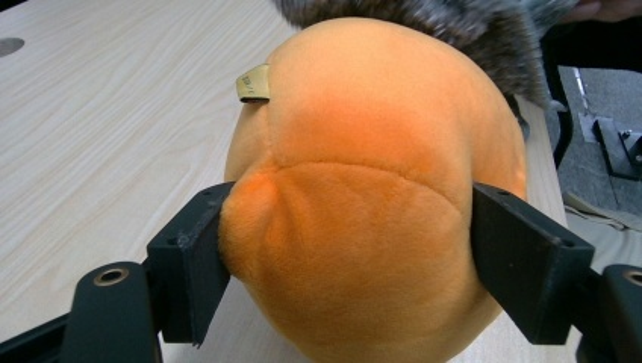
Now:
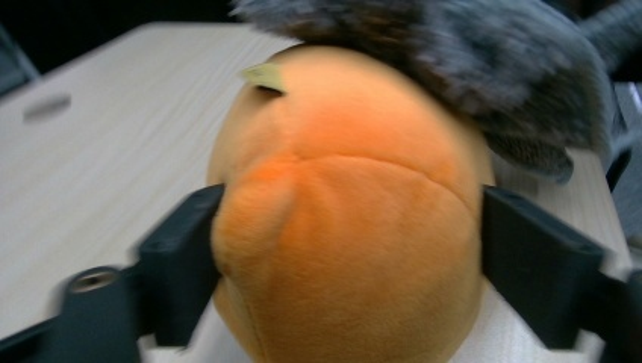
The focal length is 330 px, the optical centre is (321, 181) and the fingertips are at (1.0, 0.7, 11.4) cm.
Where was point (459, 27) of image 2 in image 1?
out of view
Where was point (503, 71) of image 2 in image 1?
[468, 14]
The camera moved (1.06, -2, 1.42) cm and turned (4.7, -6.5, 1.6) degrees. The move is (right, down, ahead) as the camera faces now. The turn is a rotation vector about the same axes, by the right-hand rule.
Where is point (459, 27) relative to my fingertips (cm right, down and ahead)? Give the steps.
Match in image 1: out of view, so can't triangulate
Estimated depth ~ 8.8 cm
Right of the camera = (x - centre x) * depth / focal length = (459 - 321) * 8.8 / 330 = 3.7 cm
Down from the camera = (y - centre y) * depth / focal length = (27 - 181) * 8.8 / 330 = -4.1 cm
Offset = (right, down, depth) - fingertips = (3.7, -4.1, 8.8) - (1.0, 0.7, 11.4) = (2.7, -4.8, -2.6) cm
Between the fingers? no
